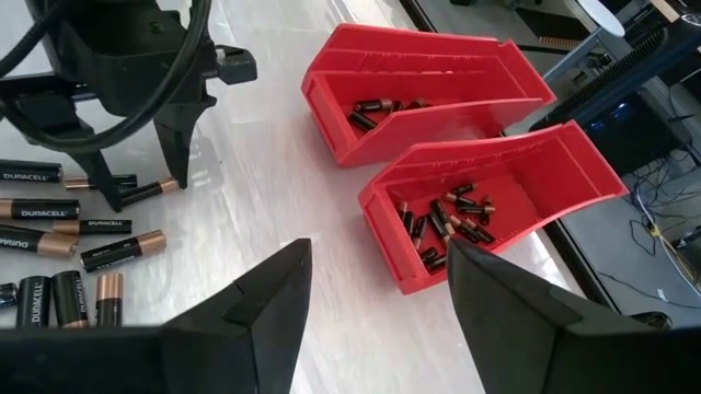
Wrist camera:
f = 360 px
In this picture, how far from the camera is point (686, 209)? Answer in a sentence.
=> Looking through the camera, point (686, 209) is about 2929 mm away.
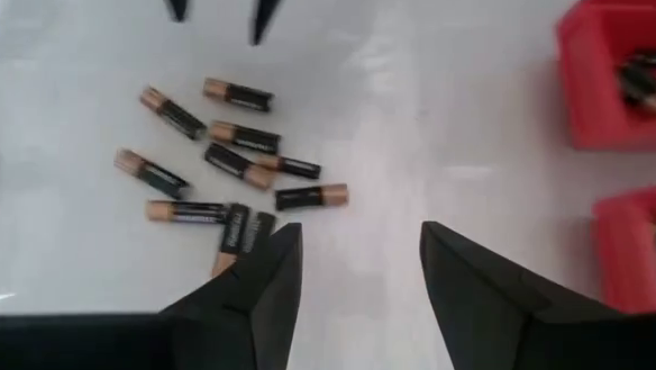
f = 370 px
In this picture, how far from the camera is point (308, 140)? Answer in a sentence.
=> Looking through the camera, point (308, 140) is about 261 mm away.
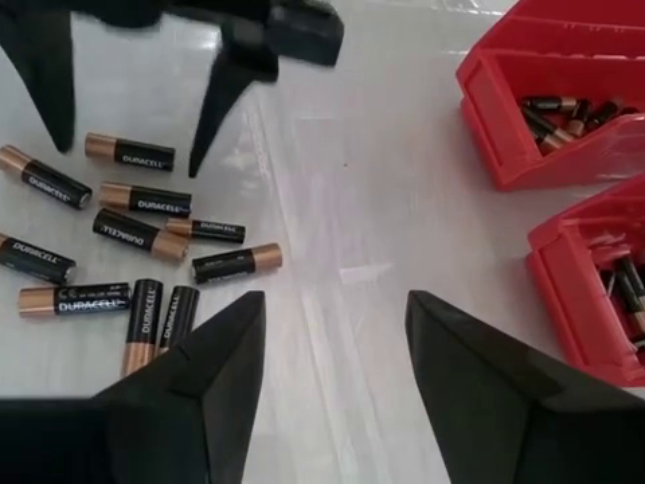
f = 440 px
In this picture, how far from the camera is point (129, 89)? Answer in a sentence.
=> Looking through the camera, point (129, 89) is about 268 mm away.
